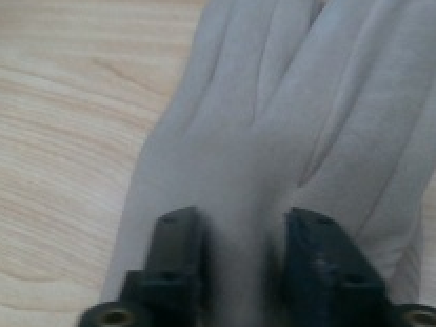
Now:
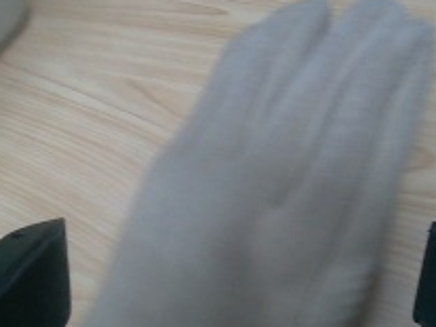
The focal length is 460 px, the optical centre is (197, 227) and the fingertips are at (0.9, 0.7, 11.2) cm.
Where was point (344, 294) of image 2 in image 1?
[387, 269]
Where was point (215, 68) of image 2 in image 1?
[194, 36]
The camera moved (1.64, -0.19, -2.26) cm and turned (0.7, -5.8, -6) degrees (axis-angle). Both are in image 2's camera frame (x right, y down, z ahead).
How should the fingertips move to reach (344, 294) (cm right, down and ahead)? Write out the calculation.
Same point in image 1: (387, 269)
Lens distortion: small
Without the rotation = (387, 269) rotated by (-0.7, 5.8, 6) degrees = (438, 300)
Disparity in x = 438 - 344 = 94 px
Pixels from centre = 438 - 197 = 241 px
Depth = (focal length * move right - pixels from centre * move ahead) / disparity = (460 * 1.64 - 241 * (-2.26)) / 94 = (754.4 - (-544.66)) / 94 = 1299.06 / 94 = 13.8 cm
Right of the camera = (x - centre x) * depth / focal length = (344 - 197) * 13.8 / 460 = 4.4 cm
Down from the camera = (y - centre y) * depth / focal length = (294 - 227) * 13.8 / 460 = 2.0 cm
From the fingertips = (right, down, depth) - fingertips = (4.4, 2.0, 13.8) - (0.9, 0.7, 11.2) = (3.5, 1.3, 2.6) cm
Between the fingers? no
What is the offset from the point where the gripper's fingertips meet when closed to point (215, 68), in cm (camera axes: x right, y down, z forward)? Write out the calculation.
Same point in image 1: (194, 36)
Lens distortion: small
Without the rotation = (194, 36) rotated by (-0.7, 5.8, 6) degrees = (260, 44)
Disparity in x = 260 - 215 = 45 px
Pixels from centre = 260 - 197 = 63 px
Depth = (focal length * move right - pixels from centre * move ahead) / disparity = (460 * 1.64 - 63 * (-2.26)) / 45 = (754.4 - (-142.38)) / 45 = 896.78 / 45 = 19.9 cm
Right of the camera = (x - centre x) * depth / focal length = (215 - 197) * 19.9 / 460 = 0.8 cm
Down from the camera = (y - centre y) * depth / focal length = (68 - 227) * 19.9 / 460 = -6.9 cm
From the fingertips = (right, down, depth) - fingertips = (0.8, -6.9, 19.9) - (0.9, 0.7, 11.2) = (-0.1, -7.6, 8.7) cm
Between the fingers? no
